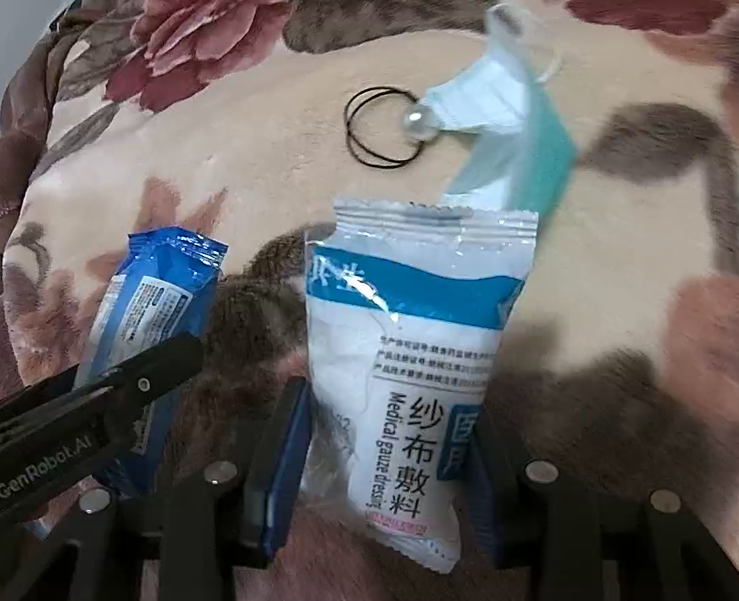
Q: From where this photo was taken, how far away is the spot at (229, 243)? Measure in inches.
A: approximately 11.2 in
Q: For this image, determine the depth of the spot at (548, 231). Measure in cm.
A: approximately 18.5 cm
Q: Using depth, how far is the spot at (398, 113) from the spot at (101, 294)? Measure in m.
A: approximately 0.272 m
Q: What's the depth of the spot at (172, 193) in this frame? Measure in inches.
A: approximately 13.2 in
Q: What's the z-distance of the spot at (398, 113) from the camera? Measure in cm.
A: approximately 25.0 cm
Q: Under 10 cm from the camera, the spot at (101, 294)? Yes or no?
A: no
